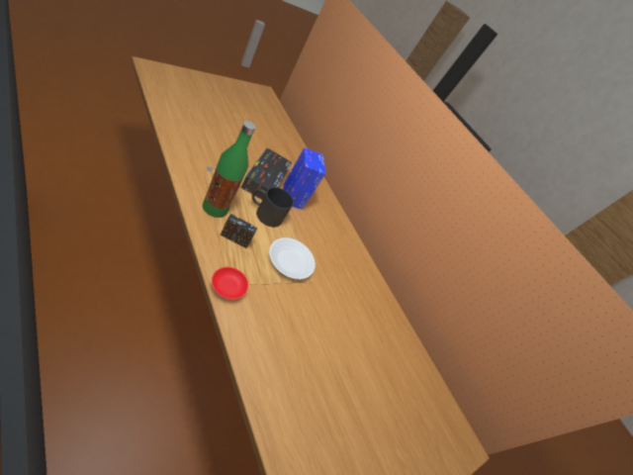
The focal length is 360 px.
Compute the depth of the bowl seen at (229, 282) in camera coordinates. Use centimetres. Number only. 91.8
Looking at this photo, what's the depth of the plate seen at (292, 258), in centimetres? Number only. 107.0
How far is the box seen at (305, 177) from me, looking through this camera, in centimetres? Number only. 113.2
Depth to the spot at (206, 167), please. Use centimetres. Number only. 114.3
Judging by depth only, is the spot at (371, 127) nearer to the viewer than the spot at (301, 173)? no
Camera-to-spot at (242, 237) range, in centimetres? Number only. 98.8
How far from the camera would you say the spot at (245, 158) is, in centimetres? Number only. 91.6
Depth estimate for the spot at (271, 258), please. Use centimetres. Number only. 100.8
